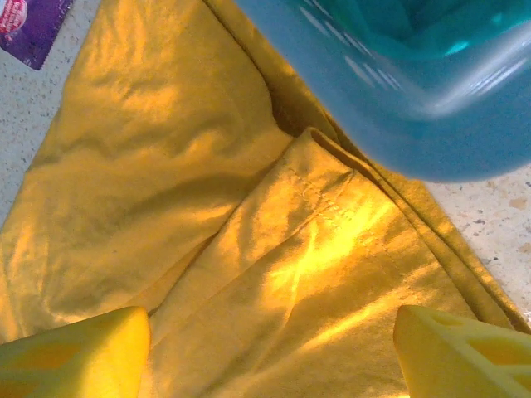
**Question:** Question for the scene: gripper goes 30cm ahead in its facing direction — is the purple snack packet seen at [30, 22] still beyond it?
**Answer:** No

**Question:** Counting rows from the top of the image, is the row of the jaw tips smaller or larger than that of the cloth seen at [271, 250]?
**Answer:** Larger

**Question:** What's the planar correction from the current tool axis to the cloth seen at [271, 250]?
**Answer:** Right by 0.1cm; down by 2.1cm

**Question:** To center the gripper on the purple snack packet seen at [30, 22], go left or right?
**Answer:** Left

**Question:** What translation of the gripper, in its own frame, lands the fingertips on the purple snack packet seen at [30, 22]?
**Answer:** Left by 15.3cm; up by 8.4cm; forward by 16.6cm

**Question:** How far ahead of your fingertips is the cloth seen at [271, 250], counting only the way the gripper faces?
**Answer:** 6.6cm

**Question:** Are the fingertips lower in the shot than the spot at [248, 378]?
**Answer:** No

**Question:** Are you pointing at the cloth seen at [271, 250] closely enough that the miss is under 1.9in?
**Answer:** Yes

